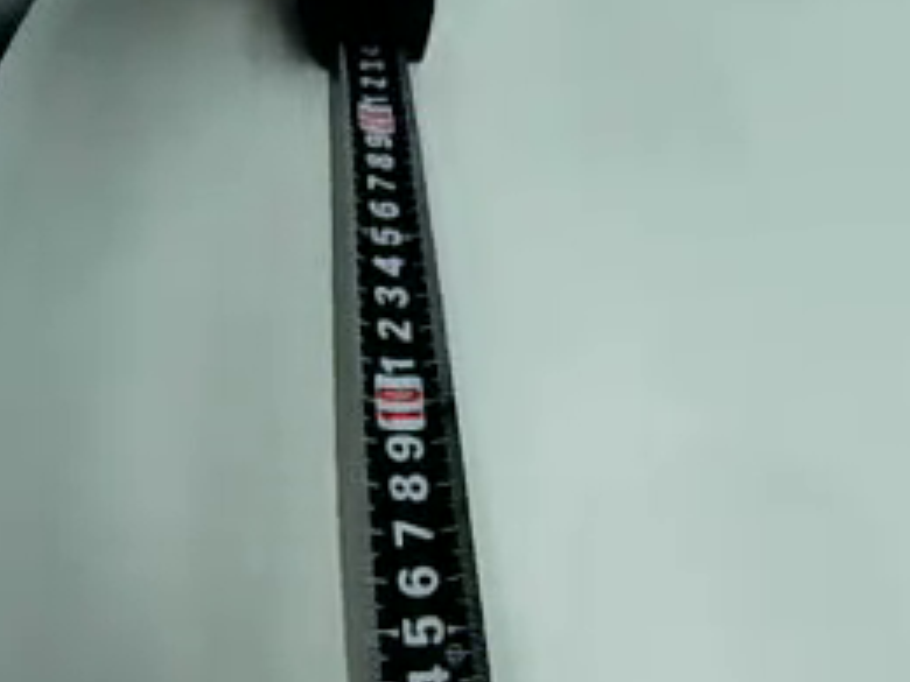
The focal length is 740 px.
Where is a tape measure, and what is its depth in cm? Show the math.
Pixel: (411, 564)
Edges: (345, 487), (463, 471)
Size in the image = sqrt((463 - 345)^2 + (487 - 471)^2) = 119 px
Real size ≈ 2.6 cm
Distance from the camera = focal length * real size / size in the image = 740 * 2.6 / 119 = 16.2 cm
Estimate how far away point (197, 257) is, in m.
0.196
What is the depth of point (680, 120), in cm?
22.0
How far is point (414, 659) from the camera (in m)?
0.141
